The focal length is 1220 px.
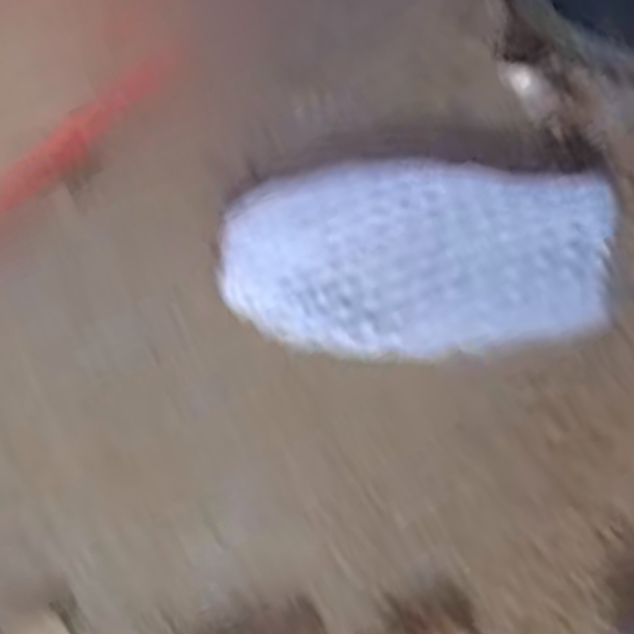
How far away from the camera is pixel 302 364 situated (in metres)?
0.633

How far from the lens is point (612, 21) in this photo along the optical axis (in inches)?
25.81

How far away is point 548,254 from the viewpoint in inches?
23.79

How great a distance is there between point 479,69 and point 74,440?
0.992 feet

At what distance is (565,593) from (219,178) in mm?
283

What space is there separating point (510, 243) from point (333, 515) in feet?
0.533

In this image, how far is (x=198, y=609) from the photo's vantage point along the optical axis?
0.592 meters

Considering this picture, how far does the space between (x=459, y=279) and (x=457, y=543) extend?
131mm

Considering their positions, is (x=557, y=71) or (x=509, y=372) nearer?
(x=509, y=372)

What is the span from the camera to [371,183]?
62.6 centimetres

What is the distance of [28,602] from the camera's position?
585 millimetres

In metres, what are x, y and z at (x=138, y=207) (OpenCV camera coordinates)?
(-0.094, -0.058, 0.649)

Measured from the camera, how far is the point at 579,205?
0.608 m

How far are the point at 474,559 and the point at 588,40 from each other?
29.9 centimetres

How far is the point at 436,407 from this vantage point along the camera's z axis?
61.9 centimetres

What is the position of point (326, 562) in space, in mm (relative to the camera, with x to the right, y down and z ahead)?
(5, 120, 600)

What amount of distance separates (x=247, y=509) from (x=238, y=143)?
201mm

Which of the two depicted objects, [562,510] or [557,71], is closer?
[562,510]

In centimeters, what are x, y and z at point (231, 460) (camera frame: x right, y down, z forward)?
(-4.3, 7.2, 62.0)

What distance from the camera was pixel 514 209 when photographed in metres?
0.612
